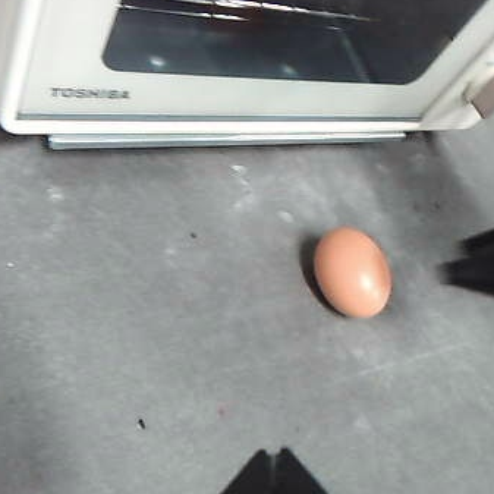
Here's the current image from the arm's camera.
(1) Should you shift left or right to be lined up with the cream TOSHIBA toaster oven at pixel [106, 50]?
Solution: Left
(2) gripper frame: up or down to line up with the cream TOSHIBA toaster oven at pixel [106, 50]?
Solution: Up
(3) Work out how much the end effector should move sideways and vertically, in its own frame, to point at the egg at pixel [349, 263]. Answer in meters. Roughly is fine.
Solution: Right 0.05 m; down 0.05 m
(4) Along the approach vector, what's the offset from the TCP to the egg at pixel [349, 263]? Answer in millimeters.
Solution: 291 mm
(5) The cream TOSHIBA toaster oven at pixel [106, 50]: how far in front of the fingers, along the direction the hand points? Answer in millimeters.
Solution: 234 mm
